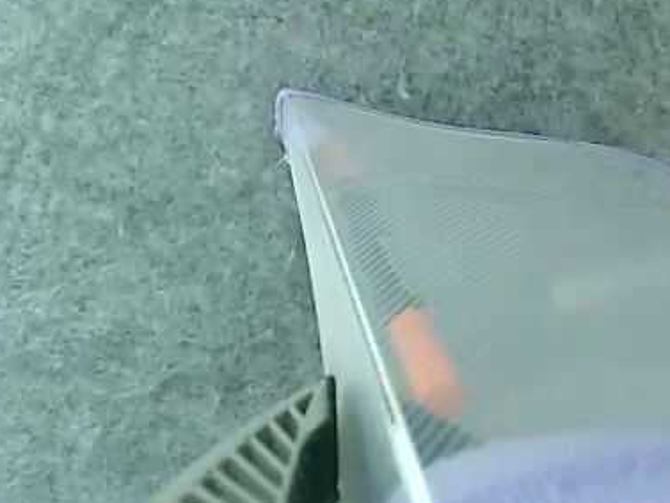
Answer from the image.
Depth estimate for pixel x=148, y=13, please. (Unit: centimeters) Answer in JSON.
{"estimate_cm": 23.5}
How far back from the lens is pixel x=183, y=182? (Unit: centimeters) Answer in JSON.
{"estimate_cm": 24.2}
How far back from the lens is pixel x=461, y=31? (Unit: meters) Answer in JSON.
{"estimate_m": 0.247}
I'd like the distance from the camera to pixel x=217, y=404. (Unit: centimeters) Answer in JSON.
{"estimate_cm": 25.2}
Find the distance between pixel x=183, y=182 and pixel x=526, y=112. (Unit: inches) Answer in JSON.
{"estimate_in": 4.3}
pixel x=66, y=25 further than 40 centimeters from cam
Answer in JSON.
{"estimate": false}
